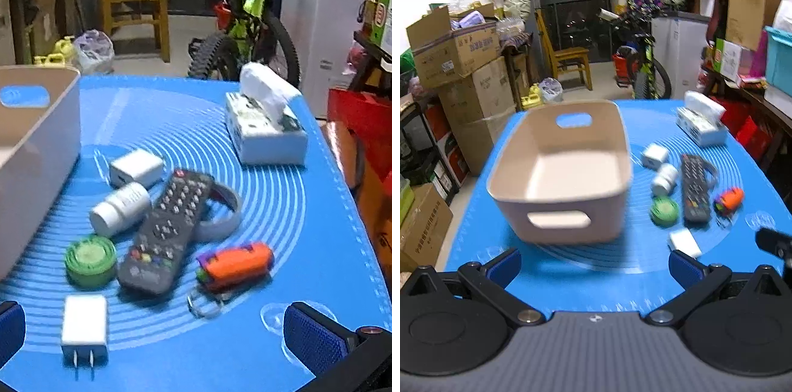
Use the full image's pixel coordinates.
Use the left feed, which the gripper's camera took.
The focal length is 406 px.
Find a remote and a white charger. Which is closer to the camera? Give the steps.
Remote: pixel (166, 233), depth ≈ 38.0 cm
White charger: pixel (83, 323), depth ≈ 30.4 cm
Depths: 30.4 < 38.0
Answer: white charger
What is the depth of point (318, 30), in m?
1.423
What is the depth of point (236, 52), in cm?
104.2
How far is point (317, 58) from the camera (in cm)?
149.7
